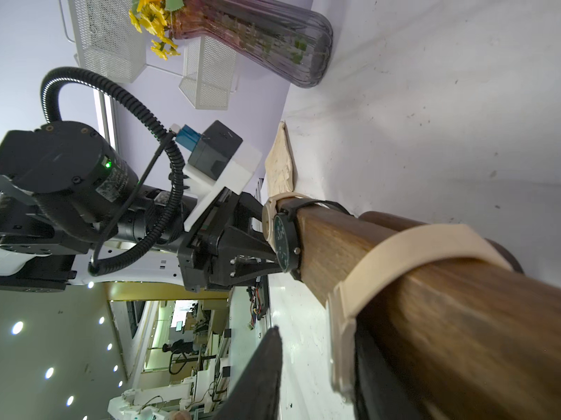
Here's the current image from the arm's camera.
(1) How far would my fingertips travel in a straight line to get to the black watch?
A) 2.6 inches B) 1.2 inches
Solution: A
